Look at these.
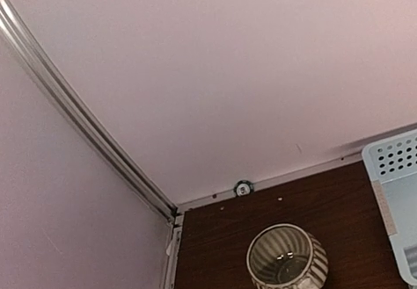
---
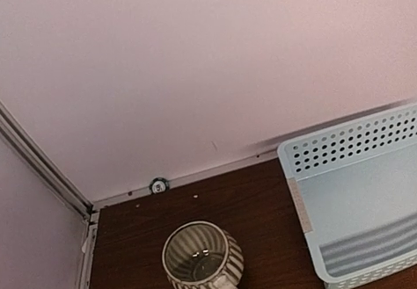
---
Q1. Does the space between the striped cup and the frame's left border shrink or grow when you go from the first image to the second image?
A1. shrink

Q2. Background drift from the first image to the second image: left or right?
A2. left

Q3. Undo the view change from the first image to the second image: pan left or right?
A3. left

